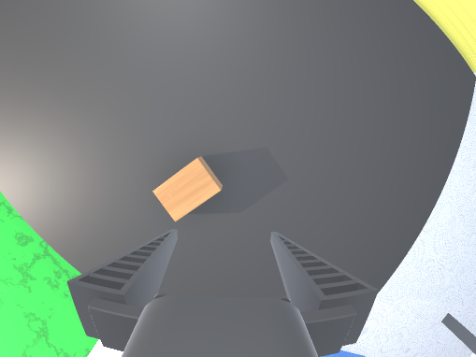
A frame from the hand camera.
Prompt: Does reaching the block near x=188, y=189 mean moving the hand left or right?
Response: It's left for the block near x=188, y=189.

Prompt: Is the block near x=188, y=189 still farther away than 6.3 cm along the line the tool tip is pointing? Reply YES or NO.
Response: YES

